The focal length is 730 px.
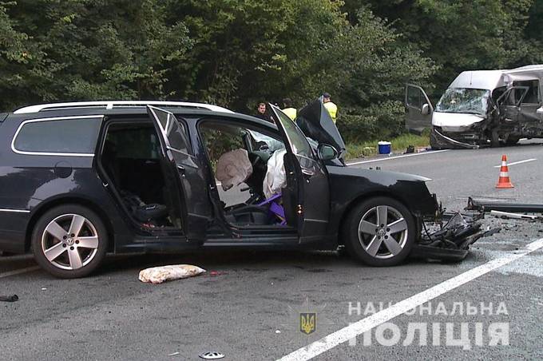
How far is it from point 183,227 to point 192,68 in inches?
528

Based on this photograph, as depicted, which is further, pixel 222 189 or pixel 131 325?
pixel 222 189

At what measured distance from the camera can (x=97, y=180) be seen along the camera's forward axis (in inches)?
259

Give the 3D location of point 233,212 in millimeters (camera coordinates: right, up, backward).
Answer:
(-366, -312, -7035)

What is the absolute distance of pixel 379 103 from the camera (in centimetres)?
2730

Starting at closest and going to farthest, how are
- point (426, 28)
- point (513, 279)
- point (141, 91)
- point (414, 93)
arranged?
1. point (513, 279)
2. point (141, 91)
3. point (414, 93)
4. point (426, 28)

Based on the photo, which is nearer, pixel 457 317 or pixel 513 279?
pixel 457 317

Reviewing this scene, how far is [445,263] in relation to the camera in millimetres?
6930

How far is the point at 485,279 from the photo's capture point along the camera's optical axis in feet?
20.6

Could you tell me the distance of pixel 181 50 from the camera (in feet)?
57.7

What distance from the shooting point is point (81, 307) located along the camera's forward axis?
226 inches

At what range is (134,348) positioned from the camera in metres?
4.77

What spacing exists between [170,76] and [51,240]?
13.2 metres

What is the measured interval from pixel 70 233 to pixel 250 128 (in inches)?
75.1

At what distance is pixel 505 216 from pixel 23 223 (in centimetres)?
570

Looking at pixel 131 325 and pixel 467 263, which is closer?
pixel 131 325

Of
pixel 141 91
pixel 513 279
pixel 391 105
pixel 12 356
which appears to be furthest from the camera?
pixel 391 105

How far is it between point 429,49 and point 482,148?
10.6 metres

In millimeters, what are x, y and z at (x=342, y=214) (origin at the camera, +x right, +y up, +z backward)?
(654, -314, -6750)

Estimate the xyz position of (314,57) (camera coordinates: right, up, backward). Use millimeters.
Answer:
(1311, 3760, -22375)

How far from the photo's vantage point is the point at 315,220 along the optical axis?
21.8ft

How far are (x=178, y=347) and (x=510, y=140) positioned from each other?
21142 millimetres

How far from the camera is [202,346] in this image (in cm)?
479
